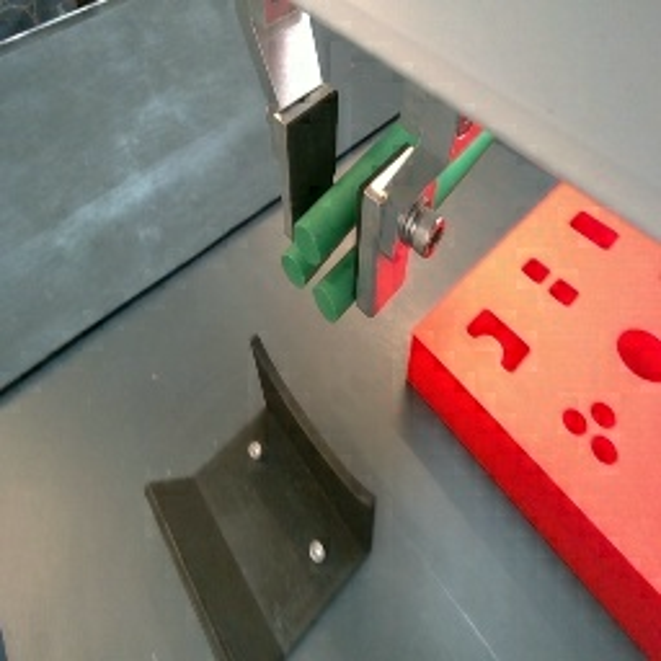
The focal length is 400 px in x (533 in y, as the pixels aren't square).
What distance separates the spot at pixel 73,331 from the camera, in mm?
382
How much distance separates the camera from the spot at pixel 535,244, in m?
0.34
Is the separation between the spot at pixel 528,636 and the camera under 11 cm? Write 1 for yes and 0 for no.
0
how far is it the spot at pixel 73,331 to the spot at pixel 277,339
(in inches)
8
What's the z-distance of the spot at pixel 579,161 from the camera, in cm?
6
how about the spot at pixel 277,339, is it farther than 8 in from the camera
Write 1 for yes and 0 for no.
1
